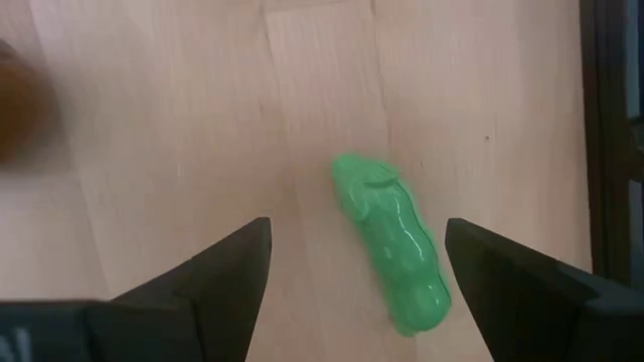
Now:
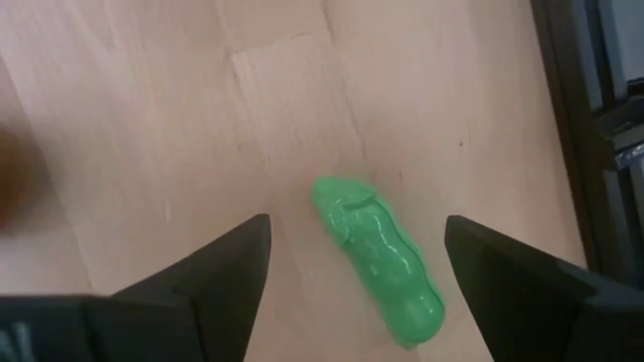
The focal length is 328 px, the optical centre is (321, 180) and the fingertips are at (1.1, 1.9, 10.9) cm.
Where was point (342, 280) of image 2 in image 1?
[349, 261]
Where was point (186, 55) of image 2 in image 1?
[218, 6]
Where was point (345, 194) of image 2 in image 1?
[367, 172]
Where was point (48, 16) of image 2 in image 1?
out of view
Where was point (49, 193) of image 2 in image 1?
[59, 135]
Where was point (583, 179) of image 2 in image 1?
[604, 187]
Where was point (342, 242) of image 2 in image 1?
[358, 220]
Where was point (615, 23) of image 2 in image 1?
out of view
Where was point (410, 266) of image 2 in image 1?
[423, 254]
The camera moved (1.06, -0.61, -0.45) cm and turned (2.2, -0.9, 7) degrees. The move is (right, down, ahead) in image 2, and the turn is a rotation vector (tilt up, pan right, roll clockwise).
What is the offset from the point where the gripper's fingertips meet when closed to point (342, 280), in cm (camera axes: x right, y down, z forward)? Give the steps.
In image 1: (349, 261)
Lens distortion: small
Without the rotation = (349, 261) rotated by (-2.2, 0.9, -7) degrees = (365, 270)
Parallax in x = 365 - 342 = 23 px
Pixels from centre = 365 - 321 = 44 px
Depth = (focal length * move right - pixels from centre * move ahead) / parallax = (328 * 1.06 - 44 * (-0.45)) / 23 = (347.68 - (-19.8)) / 23 = 367.48 / 23 = 16.0 cm
Right of the camera = (x - centre x) * depth / focal length = (342 - 321) * 16.0 / 328 = 1.0 cm
Down from the camera = (y - centre y) * depth / focal length = (280 - 180) * 16.0 / 328 = 4.9 cm
Offset = (right, down, depth) - fingertips = (1.0, 4.9, 16.0) - (1.1, 1.9, 10.9) = (-0.1, 3.0, 5.1) cm
Between the fingers? no
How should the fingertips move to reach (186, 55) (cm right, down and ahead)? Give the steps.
In image 1: (218, 6)
Lens distortion: small
Without the rotation = (218, 6) rotated by (-2.2, 0.9, -7) degrees = (206, 36)
Parallax in x = 206 - 186 = 20 px
Pixels from centre = 206 - 321 = -115 px
Depth = (focal length * move right - pixels from centre * move ahead) / parallax = (328 * 1.06 - (-115) * (-0.45)) / 20 = (347.68 - 51.75) / 20 = 295.93 / 20 = 14.8 cm
Right of the camera = (x - centre x) * depth / focal length = (186 - 321) * 14.8 / 328 = -6.1 cm
Down from the camera = (y - centre y) * depth / focal length = (55 - 180) * 14.8 / 328 = -5.6 cm
Offset = (right, down, depth) - fingertips = (-6.1, -5.6, 14.8) - (1.1, 1.9, 10.9) = (-7.2, -7.5, 3.9) cm
Between the fingers? no
